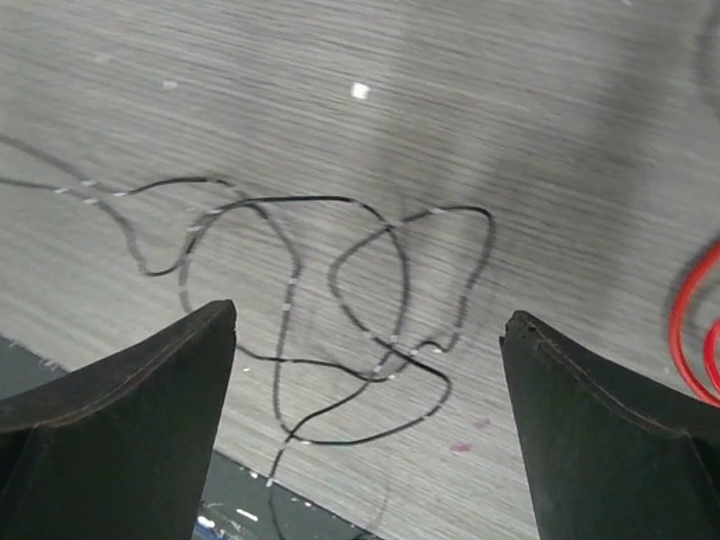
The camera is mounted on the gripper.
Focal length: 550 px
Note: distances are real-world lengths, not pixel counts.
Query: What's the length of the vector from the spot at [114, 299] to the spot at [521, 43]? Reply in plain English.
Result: It comes to 21.6 centimeters.
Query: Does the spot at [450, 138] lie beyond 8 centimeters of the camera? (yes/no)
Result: yes
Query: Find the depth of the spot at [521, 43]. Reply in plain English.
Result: It's about 15.3 centimeters away.
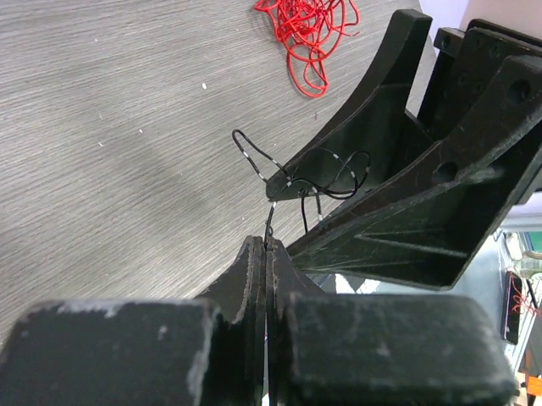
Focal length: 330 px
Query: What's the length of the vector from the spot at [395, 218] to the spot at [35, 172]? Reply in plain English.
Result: It comes to 23.8 centimeters.
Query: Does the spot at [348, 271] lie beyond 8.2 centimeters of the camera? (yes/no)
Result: yes
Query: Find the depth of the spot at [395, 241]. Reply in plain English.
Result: It's about 14.8 centimeters away.
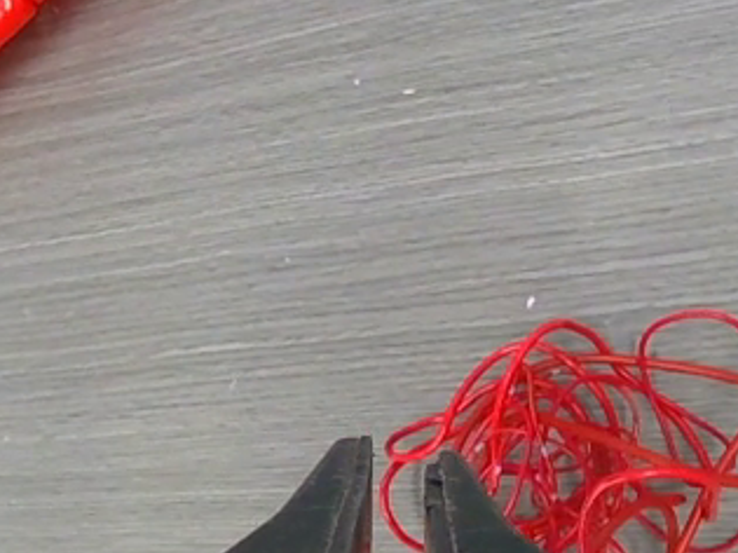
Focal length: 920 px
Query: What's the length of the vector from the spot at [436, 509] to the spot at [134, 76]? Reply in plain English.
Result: It comes to 31.4 centimeters.
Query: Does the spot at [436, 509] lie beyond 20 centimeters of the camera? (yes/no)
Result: no
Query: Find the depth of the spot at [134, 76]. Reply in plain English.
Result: It's about 38.6 centimeters away.
